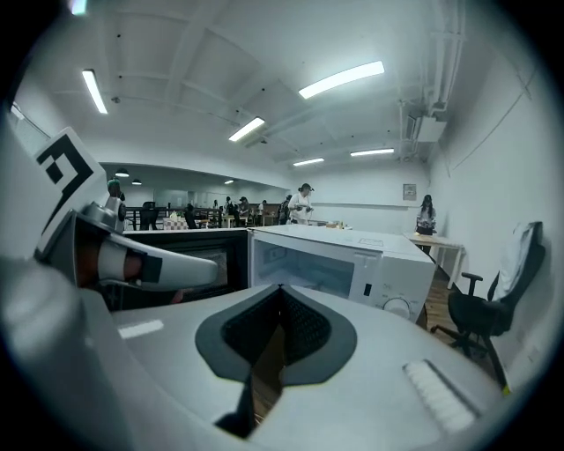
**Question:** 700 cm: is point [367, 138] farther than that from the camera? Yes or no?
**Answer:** no

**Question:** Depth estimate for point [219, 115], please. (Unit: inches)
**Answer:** 115.1 in

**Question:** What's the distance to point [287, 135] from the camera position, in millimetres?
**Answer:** 3740 mm

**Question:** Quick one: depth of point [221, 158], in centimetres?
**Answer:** 393.9 cm

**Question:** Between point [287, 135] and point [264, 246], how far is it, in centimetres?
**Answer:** 432.1 cm

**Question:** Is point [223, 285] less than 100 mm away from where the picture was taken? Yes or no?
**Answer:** no

